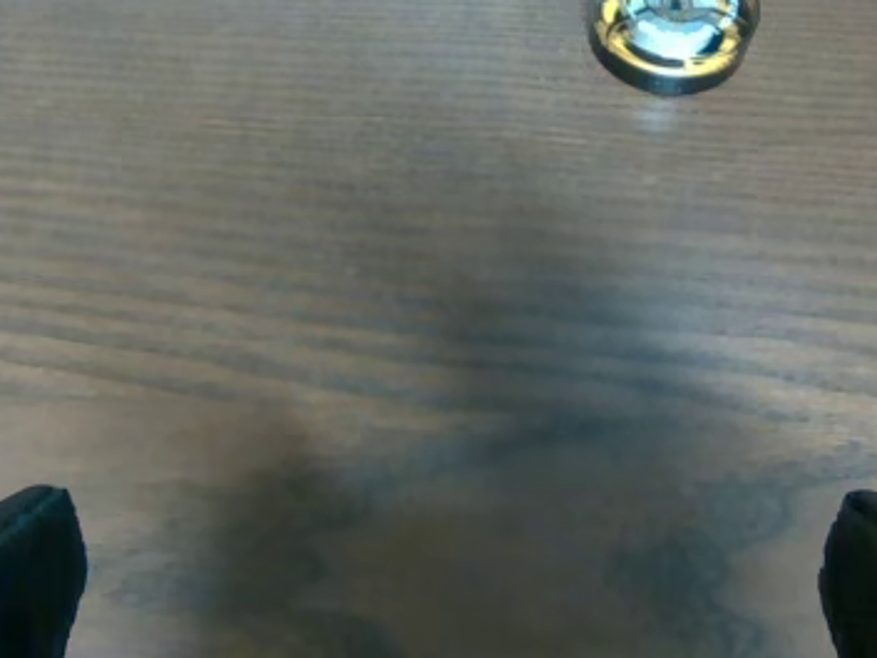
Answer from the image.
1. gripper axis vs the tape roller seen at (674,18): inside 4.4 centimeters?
No.
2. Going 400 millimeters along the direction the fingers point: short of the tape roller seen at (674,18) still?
No.
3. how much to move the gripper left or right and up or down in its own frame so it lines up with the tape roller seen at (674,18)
Right 6.4 centimeters; up 3.0 centimeters.
